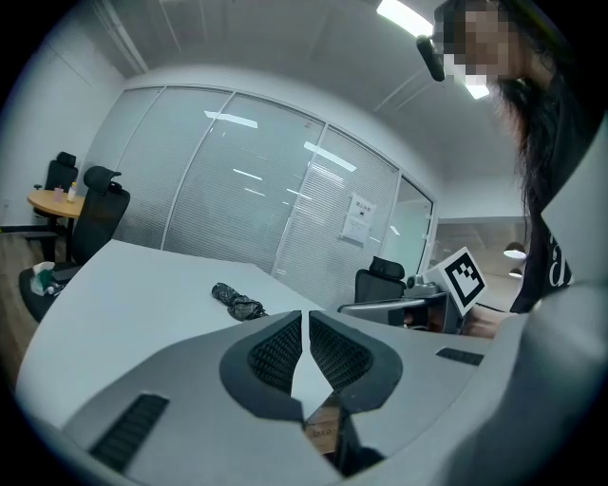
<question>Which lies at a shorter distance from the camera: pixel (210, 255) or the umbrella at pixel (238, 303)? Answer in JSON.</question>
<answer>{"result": "umbrella at pixel (238, 303)"}</answer>
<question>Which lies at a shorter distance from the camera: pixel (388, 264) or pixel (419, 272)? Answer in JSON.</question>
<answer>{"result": "pixel (388, 264)"}</answer>
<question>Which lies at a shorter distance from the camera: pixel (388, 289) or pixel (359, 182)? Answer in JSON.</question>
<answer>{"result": "pixel (388, 289)"}</answer>
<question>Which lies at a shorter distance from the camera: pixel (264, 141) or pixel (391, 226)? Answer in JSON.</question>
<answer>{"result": "pixel (264, 141)"}</answer>
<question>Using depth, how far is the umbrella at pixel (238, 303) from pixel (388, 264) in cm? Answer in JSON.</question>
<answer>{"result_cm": 120.2}</answer>
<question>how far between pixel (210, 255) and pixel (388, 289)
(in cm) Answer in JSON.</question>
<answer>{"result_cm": 158.0}</answer>
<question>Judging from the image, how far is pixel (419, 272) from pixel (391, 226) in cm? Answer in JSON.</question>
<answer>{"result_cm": 96.5}</answer>
